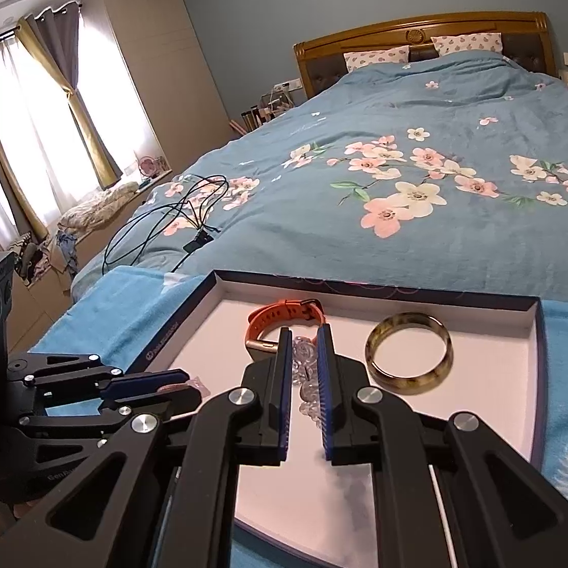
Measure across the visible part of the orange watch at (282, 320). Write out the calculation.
True span ≈ 6.9 cm
Edge pixels: (244, 344), (317, 299)
Span in the image = √((317 − 244)² + (344 − 299)²) = 86 px
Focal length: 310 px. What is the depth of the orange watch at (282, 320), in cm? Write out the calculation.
Depth = focal length × true span / span in the image = 310 × 6.9 / 86 = 24.9 cm
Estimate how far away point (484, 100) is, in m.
1.018
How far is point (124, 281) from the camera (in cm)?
43.8
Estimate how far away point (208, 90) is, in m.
2.488
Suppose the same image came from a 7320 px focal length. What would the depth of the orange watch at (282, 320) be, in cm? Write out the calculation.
Depth = focal length × true span / span in the image = 7320 × 6.9 / 86 = 587.3 cm
